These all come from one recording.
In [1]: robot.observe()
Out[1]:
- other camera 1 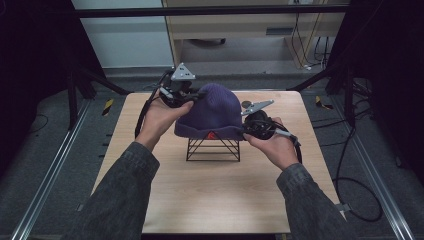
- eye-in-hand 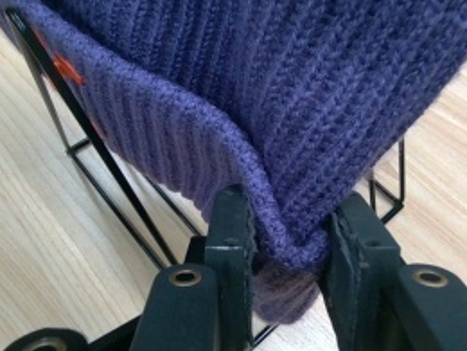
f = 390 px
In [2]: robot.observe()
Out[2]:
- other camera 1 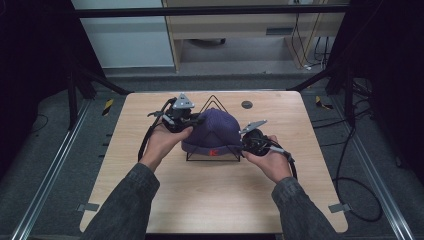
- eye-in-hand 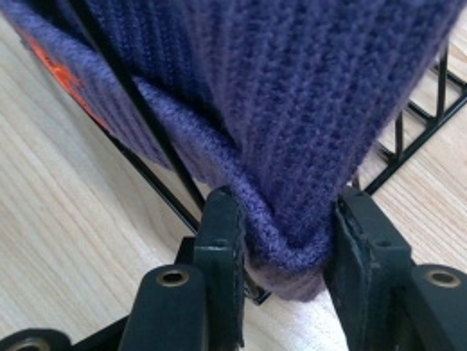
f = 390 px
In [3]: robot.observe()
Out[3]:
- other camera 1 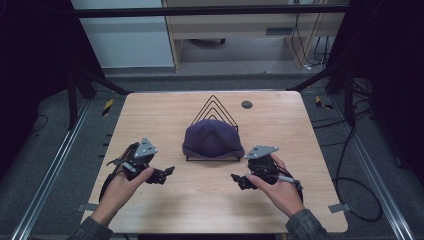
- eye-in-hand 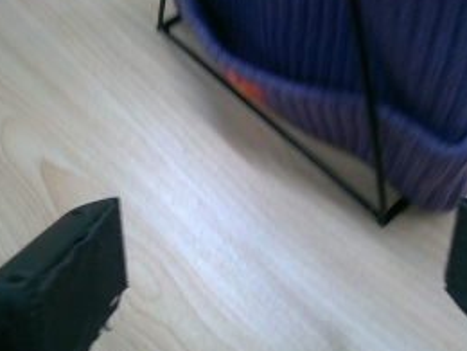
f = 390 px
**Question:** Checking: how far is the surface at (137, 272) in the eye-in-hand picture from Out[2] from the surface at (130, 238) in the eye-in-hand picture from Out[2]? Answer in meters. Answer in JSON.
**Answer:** {"answer_m": 0.016}

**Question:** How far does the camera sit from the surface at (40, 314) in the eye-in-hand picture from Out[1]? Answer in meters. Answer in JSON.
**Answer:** {"answer_m": 0.240}

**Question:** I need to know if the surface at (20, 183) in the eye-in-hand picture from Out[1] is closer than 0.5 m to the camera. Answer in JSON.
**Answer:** {"answer": true}

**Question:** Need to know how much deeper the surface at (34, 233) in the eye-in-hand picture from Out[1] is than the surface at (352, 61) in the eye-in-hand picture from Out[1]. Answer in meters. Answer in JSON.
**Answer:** {"answer_m": 0.204}

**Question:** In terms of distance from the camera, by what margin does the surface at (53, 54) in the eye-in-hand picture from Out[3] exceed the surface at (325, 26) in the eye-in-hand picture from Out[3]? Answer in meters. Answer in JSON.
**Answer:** {"answer_m": 0.101}

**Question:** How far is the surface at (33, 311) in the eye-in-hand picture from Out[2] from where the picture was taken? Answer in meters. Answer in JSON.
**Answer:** {"answer_m": 0.168}

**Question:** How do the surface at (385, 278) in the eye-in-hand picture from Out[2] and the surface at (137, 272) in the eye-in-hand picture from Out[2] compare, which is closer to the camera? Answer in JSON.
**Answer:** {"answer": "surface at (385, 278) in the eye-in-hand picture from Out[2]"}

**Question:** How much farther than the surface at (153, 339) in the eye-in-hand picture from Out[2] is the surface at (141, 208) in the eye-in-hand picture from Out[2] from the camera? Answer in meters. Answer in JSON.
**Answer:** {"answer_m": 0.134}

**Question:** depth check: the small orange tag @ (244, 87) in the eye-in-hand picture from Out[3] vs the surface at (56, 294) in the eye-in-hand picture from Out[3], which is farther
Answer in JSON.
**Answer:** {"answer": "small orange tag @ (244, 87) in the eye-in-hand picture from Out[3]"}

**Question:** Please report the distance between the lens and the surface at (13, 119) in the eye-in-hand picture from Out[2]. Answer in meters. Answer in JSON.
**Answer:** {"answer_m": 0.208}

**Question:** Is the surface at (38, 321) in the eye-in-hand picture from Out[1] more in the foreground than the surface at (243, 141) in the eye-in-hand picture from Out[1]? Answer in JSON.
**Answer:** {"answer": false}

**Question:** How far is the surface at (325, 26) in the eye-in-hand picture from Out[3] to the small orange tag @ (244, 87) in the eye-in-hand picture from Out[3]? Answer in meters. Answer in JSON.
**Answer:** {"answer_m": 0.048}

